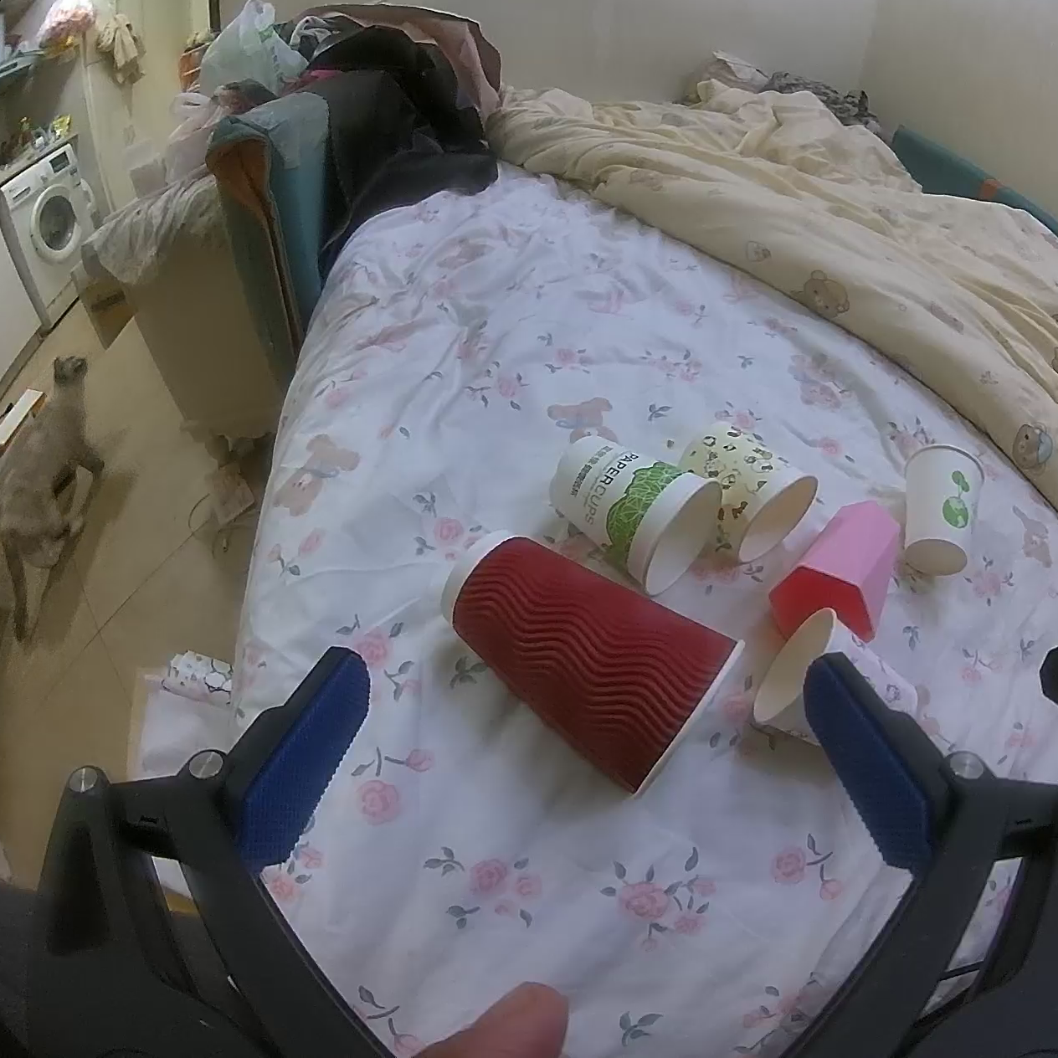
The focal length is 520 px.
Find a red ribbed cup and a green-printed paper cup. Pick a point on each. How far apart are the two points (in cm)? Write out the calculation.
Red ribbed cup: pixel (616, 670), depth ≈ 19.5 cm
Green-printed paper cup: pixel (649, 511), depth ≈ 26.0 cm
Difference in the image plane ≈ 6.5 cm
Depth difference = 26.0 - 19.5 = 6.5 cm
Straight-line distance = sqrt(difference in the image plane^2 + depth difference^2) = sqrt(6.5^2 + 6.5^2) = 9.2 cm
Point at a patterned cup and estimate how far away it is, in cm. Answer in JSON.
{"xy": [765, 496], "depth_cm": 27.9}
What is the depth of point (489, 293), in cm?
46.9
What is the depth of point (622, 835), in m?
0.210
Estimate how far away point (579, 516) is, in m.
0.293
